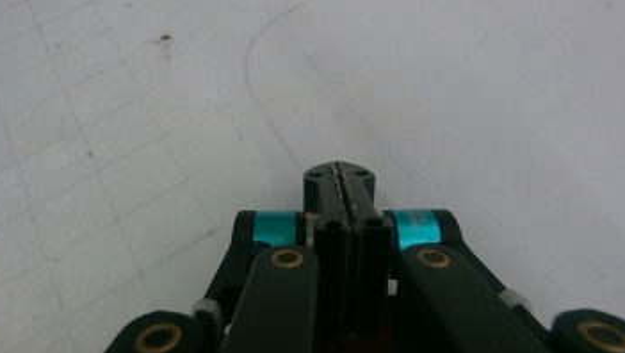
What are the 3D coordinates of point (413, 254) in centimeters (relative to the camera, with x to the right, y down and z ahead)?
(1.8, 1.4, 7.0)

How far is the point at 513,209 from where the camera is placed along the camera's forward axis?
0.357 feet

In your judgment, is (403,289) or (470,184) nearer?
(403,289)

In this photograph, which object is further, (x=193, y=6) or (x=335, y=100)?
(x=193, y=6)

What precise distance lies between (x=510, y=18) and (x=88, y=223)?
155 mm

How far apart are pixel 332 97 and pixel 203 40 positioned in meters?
0.055

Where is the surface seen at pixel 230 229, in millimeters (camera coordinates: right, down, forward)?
(-24, 15, 111)

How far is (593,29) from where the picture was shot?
134 millimetres

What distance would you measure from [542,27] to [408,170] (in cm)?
7.3

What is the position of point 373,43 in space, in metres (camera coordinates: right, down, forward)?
(0.021, -0.046, 0.137)

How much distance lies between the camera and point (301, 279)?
6.3cm

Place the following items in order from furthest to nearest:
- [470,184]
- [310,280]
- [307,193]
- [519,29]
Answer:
[519,29]
[470,184]
[307,193]
[310,280]

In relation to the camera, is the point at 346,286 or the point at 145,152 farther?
the point at 145,152

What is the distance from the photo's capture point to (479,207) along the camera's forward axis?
0.359 feet

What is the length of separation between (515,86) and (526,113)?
1.0 centimetres

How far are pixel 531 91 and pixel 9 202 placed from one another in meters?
0.169

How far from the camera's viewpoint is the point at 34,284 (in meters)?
0.107

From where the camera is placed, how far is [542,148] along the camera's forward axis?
0.116 m

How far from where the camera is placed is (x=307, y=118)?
125 millimetres

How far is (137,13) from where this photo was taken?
15.1 cm

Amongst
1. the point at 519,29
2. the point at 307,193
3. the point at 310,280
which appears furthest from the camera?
the point at 519,29

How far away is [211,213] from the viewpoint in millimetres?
113

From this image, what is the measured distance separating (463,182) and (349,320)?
2.22 inches
